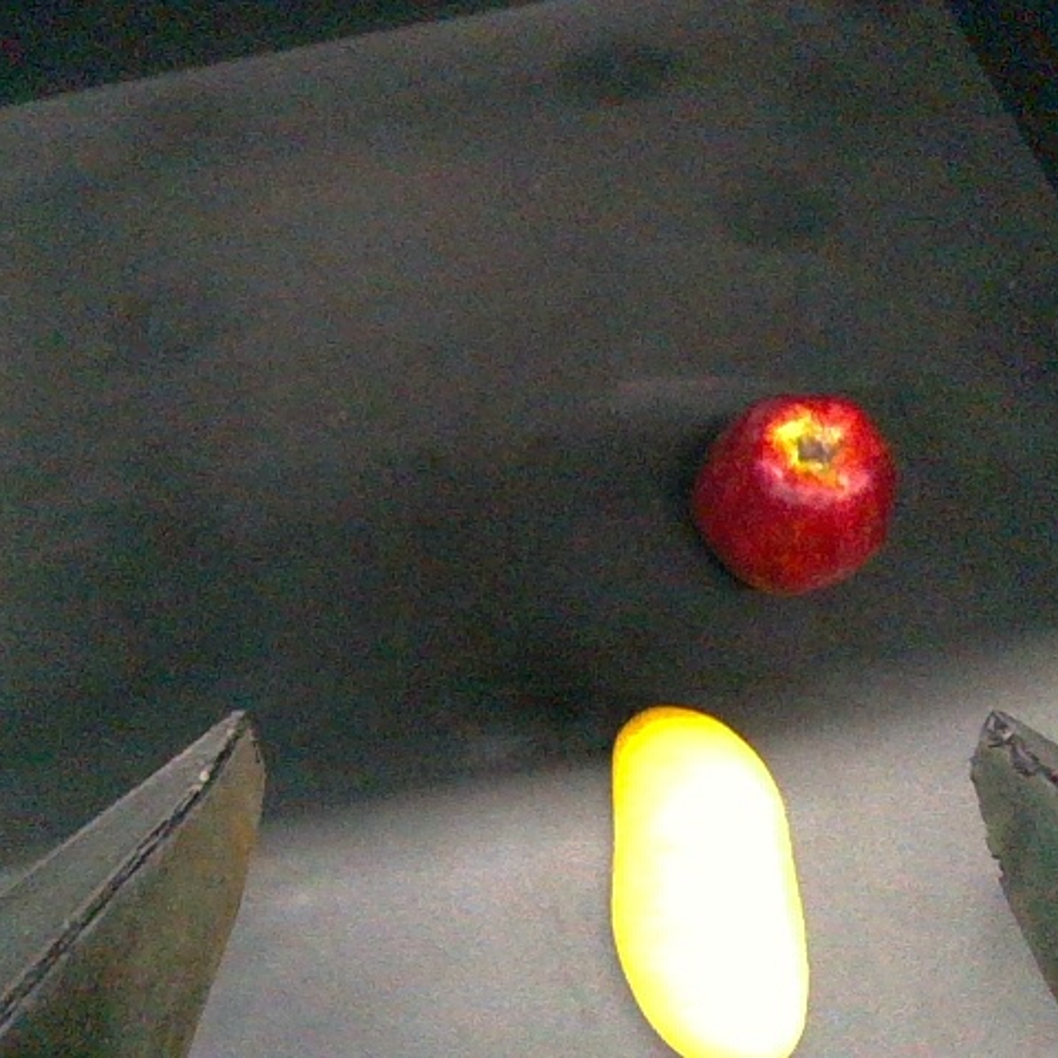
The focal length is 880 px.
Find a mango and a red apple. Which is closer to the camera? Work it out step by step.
Mango: pixel (708, 882), depth ≈ 27.5 cm
Red apple: pixel (796, 490), depth ≈ 30.5 cm
Compare the depths: 27.5 < 30.5
Closer to the camera: mango
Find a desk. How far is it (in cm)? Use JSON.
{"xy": [371, 331], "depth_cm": 43.7}
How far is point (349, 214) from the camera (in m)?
0.473
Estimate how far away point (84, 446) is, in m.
0.426
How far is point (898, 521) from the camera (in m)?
0.362
